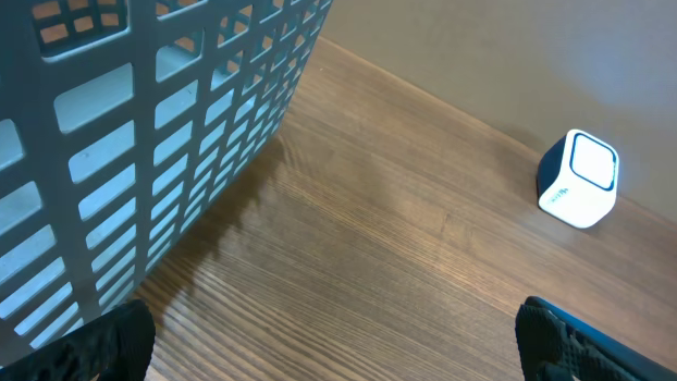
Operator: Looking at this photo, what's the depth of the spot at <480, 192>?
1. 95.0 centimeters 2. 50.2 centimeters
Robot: 2. 50.2 centimeters
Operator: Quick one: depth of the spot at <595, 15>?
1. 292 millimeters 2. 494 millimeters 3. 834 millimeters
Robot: 2. 494 millimeters
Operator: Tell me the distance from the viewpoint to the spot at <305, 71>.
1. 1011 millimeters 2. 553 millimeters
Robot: 2. 553 millimeters
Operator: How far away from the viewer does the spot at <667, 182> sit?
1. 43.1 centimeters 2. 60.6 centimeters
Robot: 2. 60.6 centimeters
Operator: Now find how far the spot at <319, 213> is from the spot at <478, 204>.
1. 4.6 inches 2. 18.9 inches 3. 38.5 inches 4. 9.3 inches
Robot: 4. 9.3 inches
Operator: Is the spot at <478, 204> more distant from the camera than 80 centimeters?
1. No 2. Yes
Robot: 1. No
